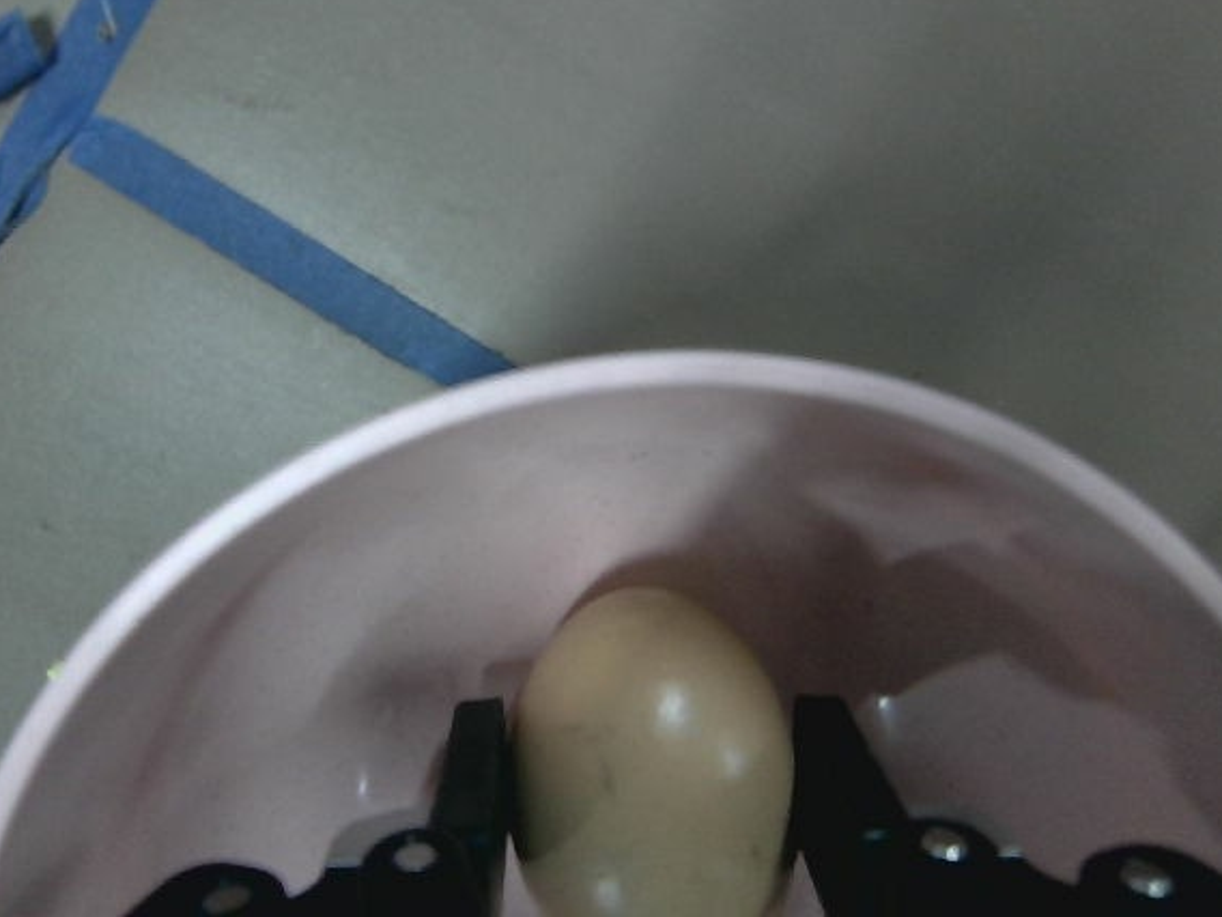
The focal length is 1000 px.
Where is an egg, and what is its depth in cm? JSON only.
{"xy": [652, 743], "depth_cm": 13.2}
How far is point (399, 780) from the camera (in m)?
0.16
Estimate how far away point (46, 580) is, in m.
0.16
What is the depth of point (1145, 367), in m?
0.17
